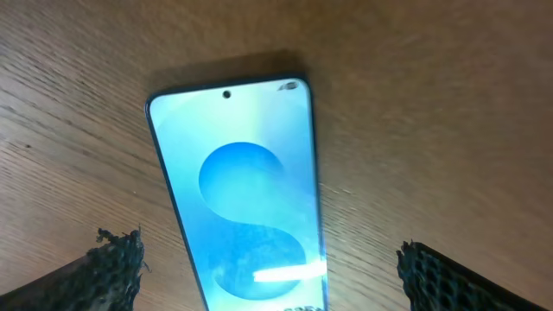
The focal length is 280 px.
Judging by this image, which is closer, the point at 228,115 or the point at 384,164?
the point at 228,115

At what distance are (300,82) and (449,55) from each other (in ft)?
0.253

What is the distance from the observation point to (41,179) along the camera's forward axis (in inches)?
5.79

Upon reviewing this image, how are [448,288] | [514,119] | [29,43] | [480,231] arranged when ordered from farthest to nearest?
1. [480,231]
2. [514,119]
3. [29,43]
4. [448,288]

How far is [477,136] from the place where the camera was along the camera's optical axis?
0.153 m

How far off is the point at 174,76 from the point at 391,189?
0.132 metres

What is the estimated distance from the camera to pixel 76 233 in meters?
0.160

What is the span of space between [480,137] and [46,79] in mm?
223

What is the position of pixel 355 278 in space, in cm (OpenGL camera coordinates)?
(5.2, -8.1, -18.5)

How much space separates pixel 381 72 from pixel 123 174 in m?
0.143

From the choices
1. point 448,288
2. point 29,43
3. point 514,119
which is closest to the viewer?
point 448,288

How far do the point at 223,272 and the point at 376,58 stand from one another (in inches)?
5.67

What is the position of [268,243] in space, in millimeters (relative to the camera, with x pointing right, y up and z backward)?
(-5, -49, -158)

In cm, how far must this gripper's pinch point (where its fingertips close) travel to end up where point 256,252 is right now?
6.9

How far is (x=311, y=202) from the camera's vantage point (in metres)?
0.150

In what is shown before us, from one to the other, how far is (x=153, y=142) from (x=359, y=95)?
0.352 feet

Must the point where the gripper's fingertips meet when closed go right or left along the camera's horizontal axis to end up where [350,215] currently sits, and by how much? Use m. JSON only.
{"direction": "right", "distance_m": 0.045}

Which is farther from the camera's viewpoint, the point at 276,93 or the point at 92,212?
the point at 92,212

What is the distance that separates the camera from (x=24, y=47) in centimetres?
12.4

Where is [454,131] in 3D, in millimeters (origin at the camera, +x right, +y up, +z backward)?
(96, 13, -152)

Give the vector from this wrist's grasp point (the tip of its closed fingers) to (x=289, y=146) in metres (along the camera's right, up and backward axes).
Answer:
(0.007, 0.038, -0.042)

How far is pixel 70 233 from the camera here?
160 mm

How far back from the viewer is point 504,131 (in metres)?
0.153

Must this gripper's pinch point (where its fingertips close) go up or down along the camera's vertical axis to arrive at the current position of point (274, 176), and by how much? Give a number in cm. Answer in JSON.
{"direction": "up", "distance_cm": 2.3}

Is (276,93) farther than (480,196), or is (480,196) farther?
(480,196)

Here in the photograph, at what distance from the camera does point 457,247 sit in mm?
181

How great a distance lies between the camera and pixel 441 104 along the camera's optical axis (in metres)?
0.145
